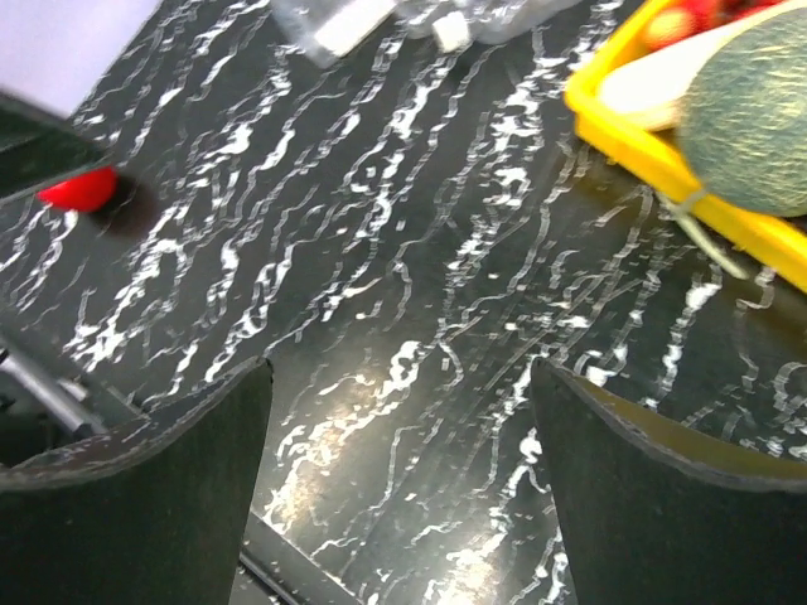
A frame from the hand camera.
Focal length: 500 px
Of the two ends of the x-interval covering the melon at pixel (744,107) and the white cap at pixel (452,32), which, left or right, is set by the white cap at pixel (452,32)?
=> Left.
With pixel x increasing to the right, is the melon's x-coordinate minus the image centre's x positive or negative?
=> Positive.
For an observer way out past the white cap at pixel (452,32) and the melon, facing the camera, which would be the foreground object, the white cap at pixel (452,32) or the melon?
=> The white cap.
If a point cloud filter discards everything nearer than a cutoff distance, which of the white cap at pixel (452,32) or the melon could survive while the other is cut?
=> The white cap.
